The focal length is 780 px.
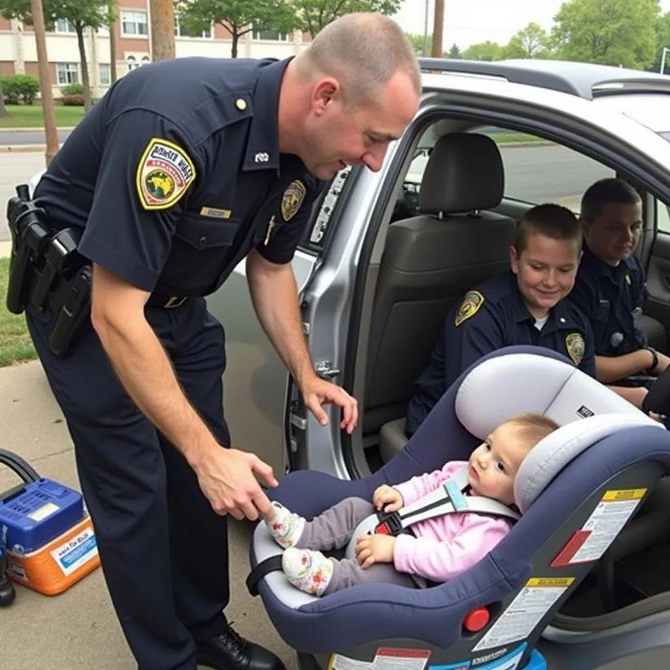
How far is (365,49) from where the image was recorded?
1.53 m

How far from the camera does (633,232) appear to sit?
9.81ft

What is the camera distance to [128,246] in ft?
5.02

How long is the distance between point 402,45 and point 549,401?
918 mm

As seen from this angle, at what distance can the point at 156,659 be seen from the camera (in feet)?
6.73

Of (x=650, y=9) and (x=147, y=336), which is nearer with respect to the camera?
(x=147, y=336)

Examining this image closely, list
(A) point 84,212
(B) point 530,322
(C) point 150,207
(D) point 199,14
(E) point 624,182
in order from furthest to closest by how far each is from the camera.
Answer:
(D) point 199,14 > (E) point 624,182 > (B) point 530,322 > (A) point 84,212 > (C) point 150,207

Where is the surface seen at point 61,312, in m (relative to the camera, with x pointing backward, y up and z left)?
(-1.81, 0.05, 0.63)

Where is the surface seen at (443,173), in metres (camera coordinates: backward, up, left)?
(-2.50, 0.52, -0.35)

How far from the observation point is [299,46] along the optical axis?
4344 cm

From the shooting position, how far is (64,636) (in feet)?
7.82

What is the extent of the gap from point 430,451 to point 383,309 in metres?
0.59

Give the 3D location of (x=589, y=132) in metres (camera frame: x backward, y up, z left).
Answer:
(-1.76, 0.45, -0.57)

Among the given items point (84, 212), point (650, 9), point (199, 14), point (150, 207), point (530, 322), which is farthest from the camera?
point (650, 9)

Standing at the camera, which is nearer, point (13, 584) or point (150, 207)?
point (150, 207)

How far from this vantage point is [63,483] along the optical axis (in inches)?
128

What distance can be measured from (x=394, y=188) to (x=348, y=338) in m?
0.45

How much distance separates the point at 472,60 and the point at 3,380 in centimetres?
320

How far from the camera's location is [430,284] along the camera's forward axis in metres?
2.56

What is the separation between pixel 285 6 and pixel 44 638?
24572 mm

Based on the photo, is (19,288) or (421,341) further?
(421,341)

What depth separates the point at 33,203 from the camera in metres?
1.91

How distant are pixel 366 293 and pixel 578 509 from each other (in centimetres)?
100
